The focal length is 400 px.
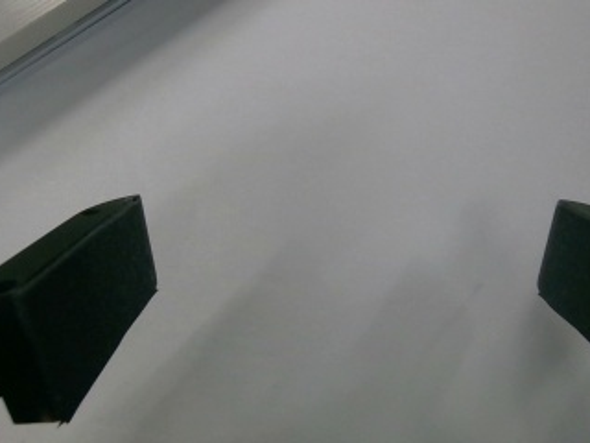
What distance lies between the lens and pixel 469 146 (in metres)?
0.138

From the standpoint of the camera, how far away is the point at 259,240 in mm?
134

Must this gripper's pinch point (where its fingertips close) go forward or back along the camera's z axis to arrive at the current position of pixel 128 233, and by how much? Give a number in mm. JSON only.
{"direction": "back", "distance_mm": 31}

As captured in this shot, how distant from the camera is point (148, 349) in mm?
123

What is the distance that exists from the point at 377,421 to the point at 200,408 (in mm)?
49

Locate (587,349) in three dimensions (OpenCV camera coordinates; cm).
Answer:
(8.1, 3.5, 10.5)

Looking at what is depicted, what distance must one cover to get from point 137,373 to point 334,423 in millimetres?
59

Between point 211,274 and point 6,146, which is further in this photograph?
point 6,146

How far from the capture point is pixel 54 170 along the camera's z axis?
0.161 meters

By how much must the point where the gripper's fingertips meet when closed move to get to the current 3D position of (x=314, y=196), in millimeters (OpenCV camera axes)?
(-10, -11, 28)

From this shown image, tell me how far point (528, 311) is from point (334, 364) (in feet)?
0.191

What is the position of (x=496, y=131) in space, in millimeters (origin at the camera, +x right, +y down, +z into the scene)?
(73, -32, 140)

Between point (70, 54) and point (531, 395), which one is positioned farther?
point (70, 54)

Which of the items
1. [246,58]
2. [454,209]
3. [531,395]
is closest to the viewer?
[531,395]

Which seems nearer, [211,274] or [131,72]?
[211,274]

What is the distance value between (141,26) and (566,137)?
18.9 cm

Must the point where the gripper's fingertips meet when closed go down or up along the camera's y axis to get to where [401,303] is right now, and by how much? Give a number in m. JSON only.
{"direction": "down", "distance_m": 0.022}

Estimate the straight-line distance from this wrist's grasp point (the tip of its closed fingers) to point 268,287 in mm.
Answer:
35

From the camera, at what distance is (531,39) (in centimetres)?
15.6

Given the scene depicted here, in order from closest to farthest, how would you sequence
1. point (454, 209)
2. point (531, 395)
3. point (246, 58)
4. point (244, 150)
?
point (531, 395) → point (454, 209) → point (244, 150) → point (246, 58)

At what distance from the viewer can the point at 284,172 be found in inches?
5.71

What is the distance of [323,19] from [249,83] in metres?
0.047

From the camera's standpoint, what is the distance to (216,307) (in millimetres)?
126

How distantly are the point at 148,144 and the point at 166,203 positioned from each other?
3.0 cm

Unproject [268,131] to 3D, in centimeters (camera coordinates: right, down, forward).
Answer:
(-1.0, -3.4, 15.4)

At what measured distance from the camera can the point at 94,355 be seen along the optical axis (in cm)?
7.1

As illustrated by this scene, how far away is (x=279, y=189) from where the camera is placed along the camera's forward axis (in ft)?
0.466
